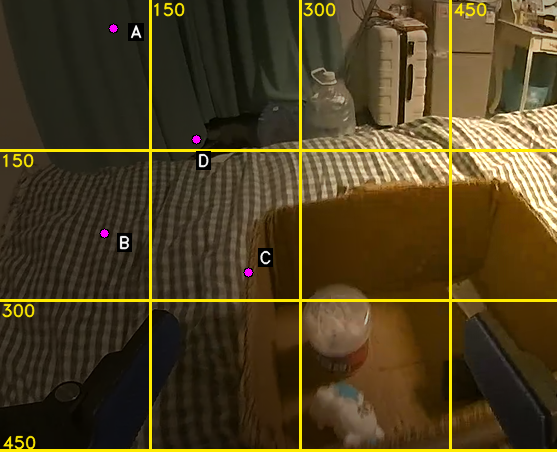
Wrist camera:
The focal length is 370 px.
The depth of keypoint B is 22.0 in.
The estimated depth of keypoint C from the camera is 12.0 in.
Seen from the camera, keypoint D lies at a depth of 83.3 in.
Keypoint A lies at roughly 45.7 in from the camera.
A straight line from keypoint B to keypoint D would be 65.0 in long.
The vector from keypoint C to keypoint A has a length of 51.4 in.
